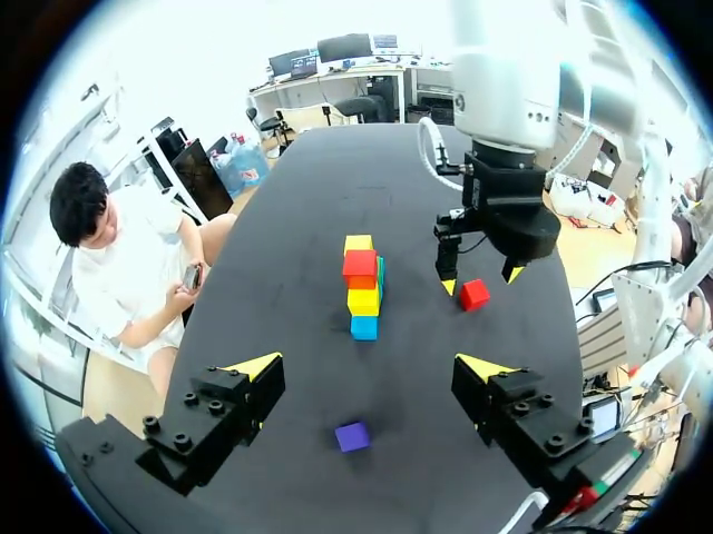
Determine whether the surface at column 365, row 160 is positioned at a distance of less than 30 cm from the camera.
=> no
Estimate depth: the surface at column 404, row 460. Measure in centimetres.
=> roughly 21 cm
I need to know which is nearer the camera, the surface at column 238, row 408 or the surface at column 283, row 98.
=> the surface at column 238, row 408
Figure out whether the surface at column 525, row 255 or the surface at column 272, row 255 is nearer the camera.
=> the surface at column 525, row 255
Tell me the distance between the camera and the surface at column 519, row 304. Measure in centimetres.
=> roughly 30 cm
I need the actual distance from the surface at column 365, row 160 to the surface at column 525, row 255, not the on-screen one. Measure in centimetres.
=> roughly 48 cm
Between the surface at column 238, row 408 and the surface at column 519, row 304, what's the distance? Measure in centimetres.
=> roughly 37 cm
Give the 3D distance separating the surface at column 283, row 98 and the surface at column 272, row 255. Measure in centimetres.
=> roughly 317 cm
